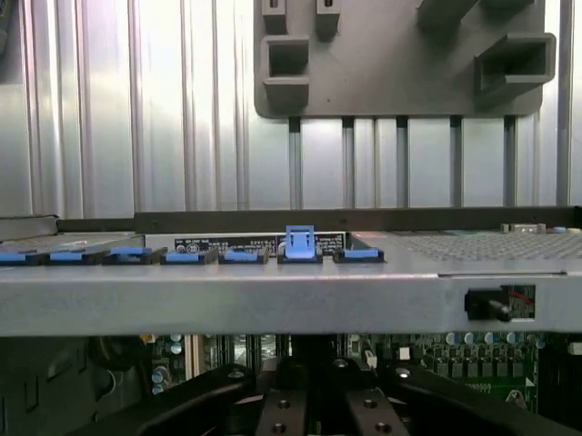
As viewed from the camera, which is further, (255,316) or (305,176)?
(305,176)

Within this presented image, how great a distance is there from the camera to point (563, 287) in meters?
0.098

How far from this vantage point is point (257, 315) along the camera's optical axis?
10.0 centimetres

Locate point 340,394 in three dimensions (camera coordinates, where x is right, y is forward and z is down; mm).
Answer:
(13, 90, 44)

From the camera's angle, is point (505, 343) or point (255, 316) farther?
point (505, 343)

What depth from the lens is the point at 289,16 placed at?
25.3cm

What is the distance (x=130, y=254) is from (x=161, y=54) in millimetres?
197

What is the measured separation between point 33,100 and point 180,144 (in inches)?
4.57

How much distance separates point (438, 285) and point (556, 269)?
0.120 feet

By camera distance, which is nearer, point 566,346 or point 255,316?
point 255,316

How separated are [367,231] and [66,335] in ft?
0.630

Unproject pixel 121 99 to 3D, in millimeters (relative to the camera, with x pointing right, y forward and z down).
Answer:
(-125, 264, -91)

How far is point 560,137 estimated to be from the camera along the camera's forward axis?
26.2 centimetres

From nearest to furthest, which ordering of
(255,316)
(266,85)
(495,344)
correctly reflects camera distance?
(255,316)
(266,85)
(495,344)

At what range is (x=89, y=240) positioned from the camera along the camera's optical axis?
8.53 inches

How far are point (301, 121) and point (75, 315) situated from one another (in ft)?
0.668

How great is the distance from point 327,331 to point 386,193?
18.4 cm

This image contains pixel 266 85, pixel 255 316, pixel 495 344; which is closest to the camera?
pixel 255 316

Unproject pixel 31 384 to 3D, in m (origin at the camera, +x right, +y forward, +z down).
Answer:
(-0.112, 0.154, 0.071)

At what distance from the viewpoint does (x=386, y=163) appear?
0.265m

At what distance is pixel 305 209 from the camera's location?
0.265m

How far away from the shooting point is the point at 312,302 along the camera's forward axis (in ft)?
0.326

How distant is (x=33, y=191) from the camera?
0.267 metres
